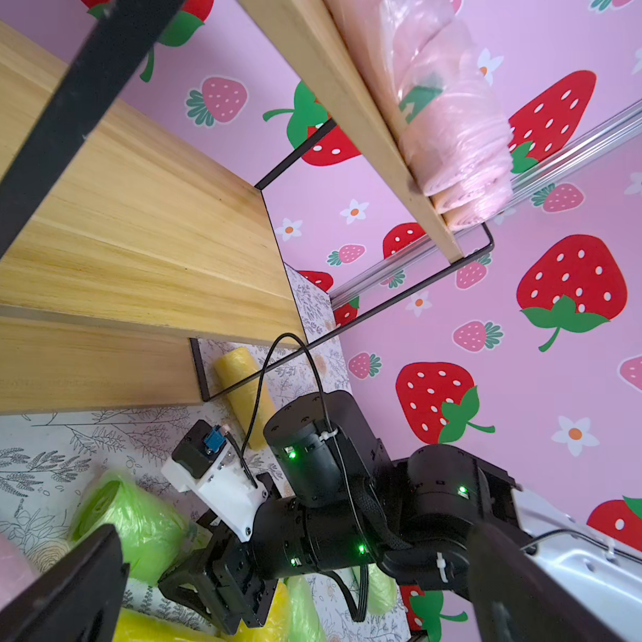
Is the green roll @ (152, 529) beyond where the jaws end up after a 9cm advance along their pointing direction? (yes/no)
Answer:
yes
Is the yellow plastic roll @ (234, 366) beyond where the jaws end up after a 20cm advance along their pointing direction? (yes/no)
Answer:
yes
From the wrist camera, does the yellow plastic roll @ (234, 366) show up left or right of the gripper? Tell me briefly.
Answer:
Easy: left.
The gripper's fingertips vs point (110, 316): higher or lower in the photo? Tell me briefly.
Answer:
In the photo, the gripper's fingertips appear lower than point (110, 316).
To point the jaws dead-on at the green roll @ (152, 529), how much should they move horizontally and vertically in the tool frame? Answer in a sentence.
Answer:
It's 12.7cm left and 18.7cm down in the gripper's frame.
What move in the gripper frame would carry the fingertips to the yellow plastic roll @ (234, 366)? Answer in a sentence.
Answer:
Shift 9.0cm left, 16.7cm down and 34.8cm forward.
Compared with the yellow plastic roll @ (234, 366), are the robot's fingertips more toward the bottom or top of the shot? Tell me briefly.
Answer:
The robot's fingertips are nearer the bottom of the shot than the yellow plastic roll @ (234, 366).
